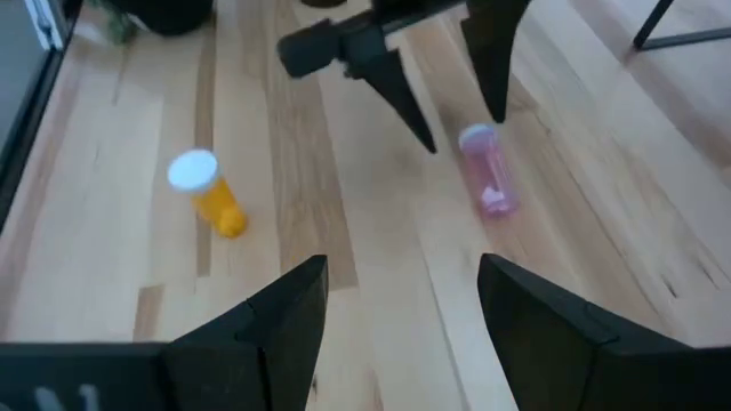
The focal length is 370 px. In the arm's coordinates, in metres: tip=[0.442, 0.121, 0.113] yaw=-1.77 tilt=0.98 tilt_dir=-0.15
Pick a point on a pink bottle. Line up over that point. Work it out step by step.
Pink bottle: pixel (491, 186)
Where the gripper would land: (405, 361)
Offset right in the image ≈ 0.064 m
Offset up in the image ≈ 0.111 m
Image right, in the arm's axes = (cos(yaw), sin(yaw)) = (cos(-1.77), sin(-1.77)) = (-0.198, -0.980)
Image up, in the arm's axes = (-sin(yaw), cos(yaw)) = (0.980, -0.198)
Move = offset right · image right + offset up · image up = 0.064 · (-0.198, -0.980) + 0.111 · (0.980, -0.198) = (0.096, -0.085) m
Target = tip + move = (0.442, 0.121) + (0.096, -0.085) = (0.538, 0.036) m
Distance to move = √(0.096² + (-0.085)²) = 0.128 m
Lined up to begin with (within 0.02 m)? 0.128 ≥ 0.02, so no
